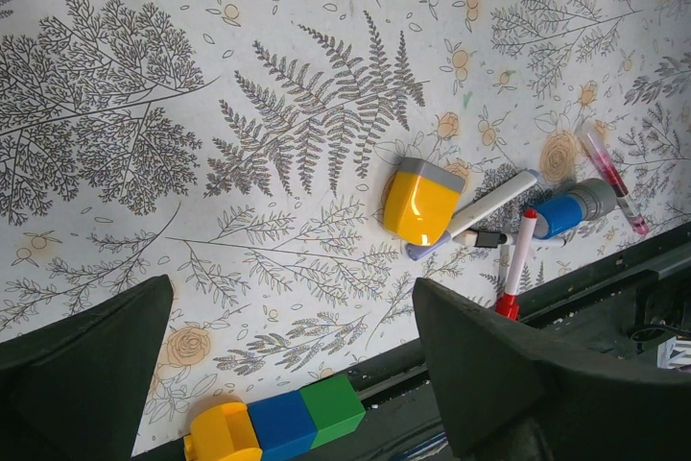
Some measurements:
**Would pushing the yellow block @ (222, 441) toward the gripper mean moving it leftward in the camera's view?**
No

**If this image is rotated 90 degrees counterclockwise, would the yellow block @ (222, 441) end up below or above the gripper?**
Below

